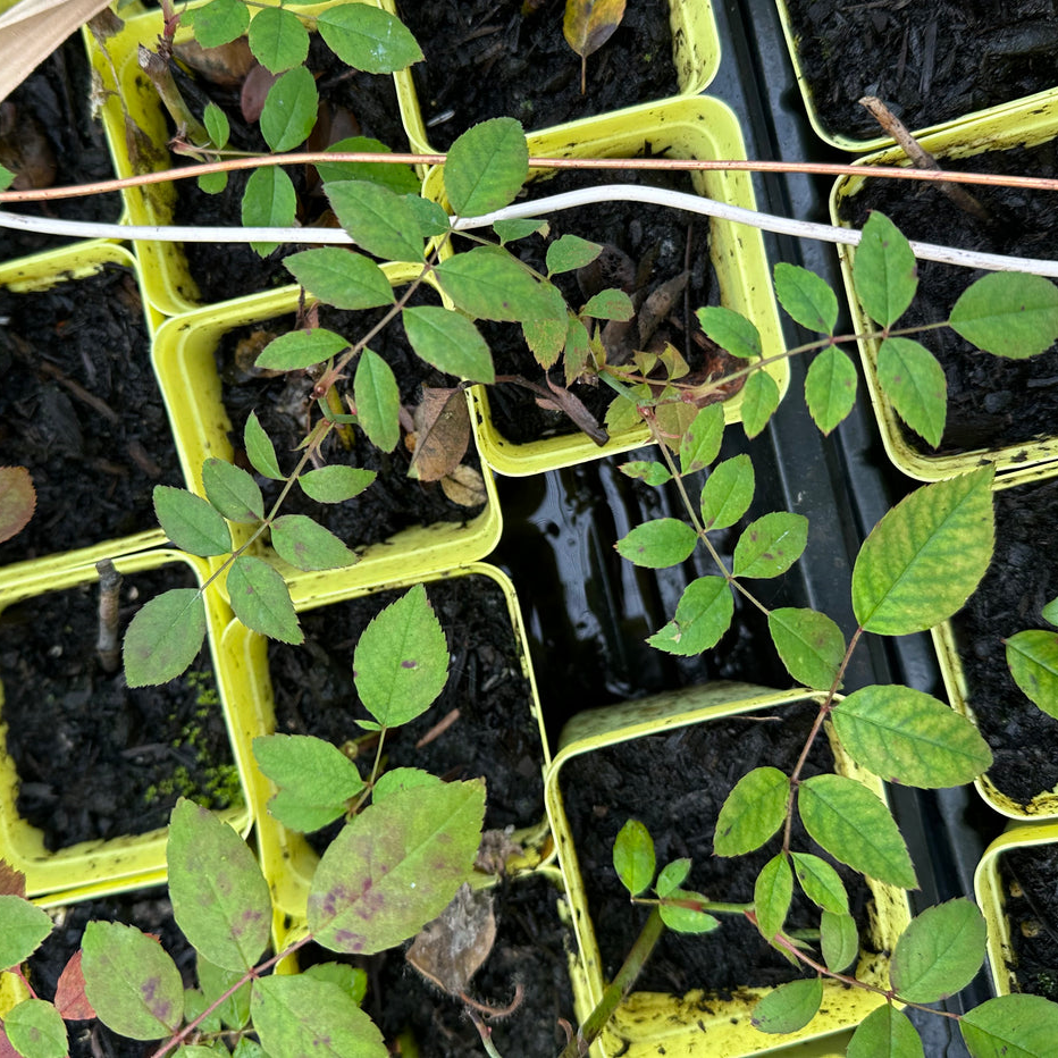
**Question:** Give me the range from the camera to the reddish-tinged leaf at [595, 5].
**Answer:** 0.222 m

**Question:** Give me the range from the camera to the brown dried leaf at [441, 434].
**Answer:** 0.203 m

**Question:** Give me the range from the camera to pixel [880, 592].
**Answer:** 0.175 m

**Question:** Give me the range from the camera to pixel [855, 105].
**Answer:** 0.222 m

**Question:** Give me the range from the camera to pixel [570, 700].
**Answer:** 0.242 m

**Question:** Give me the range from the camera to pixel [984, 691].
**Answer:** 0.222 m

